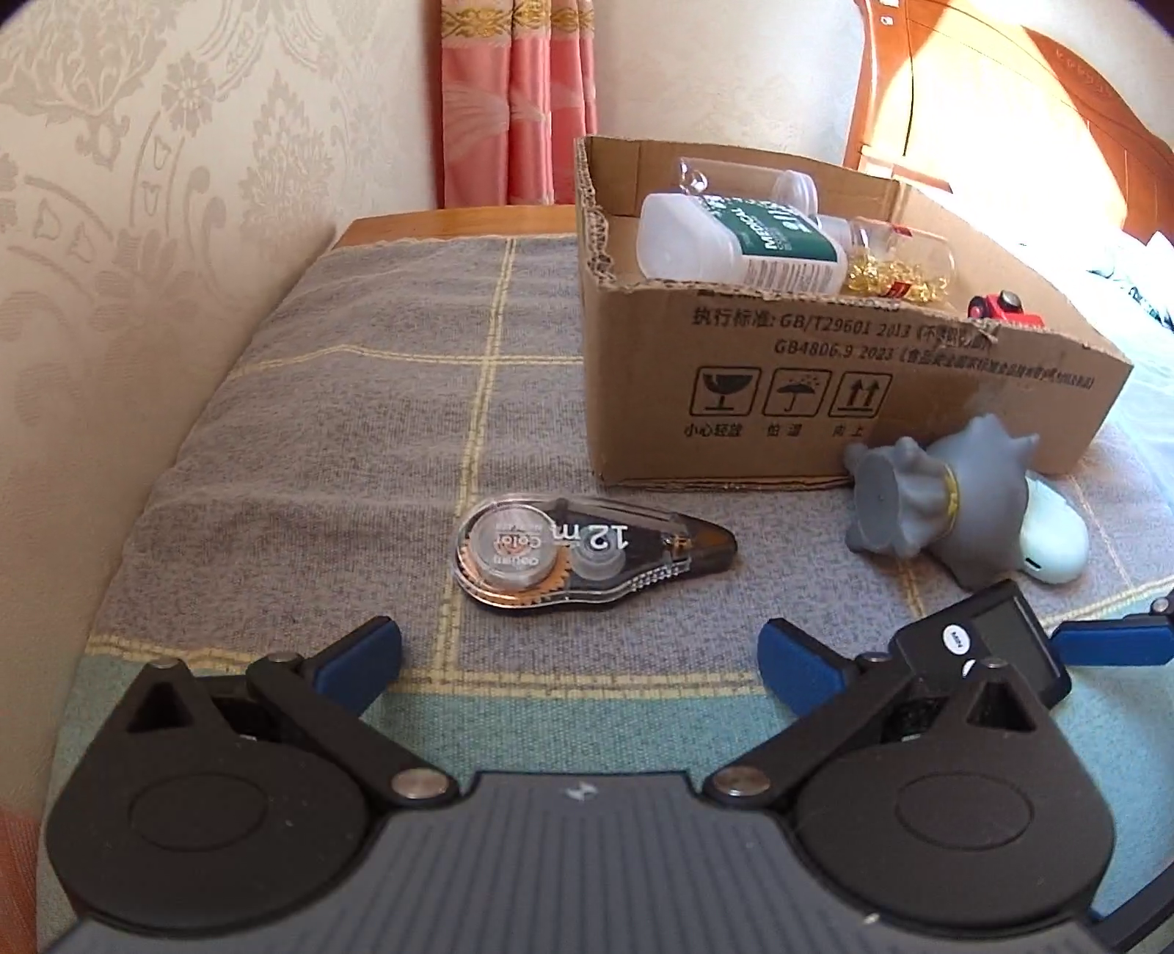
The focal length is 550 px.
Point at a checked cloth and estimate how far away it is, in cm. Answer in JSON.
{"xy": [353, 412], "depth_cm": 20.5}
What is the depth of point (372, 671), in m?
0.118
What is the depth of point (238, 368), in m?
0.237
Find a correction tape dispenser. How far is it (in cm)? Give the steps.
Location: (588, 562)
Edges: (452, 552), (736, 552)
Apparent size = 736 − 452 = 284 px
Physical size ≈ 8.8 cm
Depth = focal length × physical size ÷ apparent size = 550 × 8.8 ÷ 284 = 17.0 cm
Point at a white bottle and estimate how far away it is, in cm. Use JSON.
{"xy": [734, 246], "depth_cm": 19.8}
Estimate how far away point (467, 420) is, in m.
0.209
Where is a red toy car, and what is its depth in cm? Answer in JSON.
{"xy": [1002, 307], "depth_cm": 18.3}
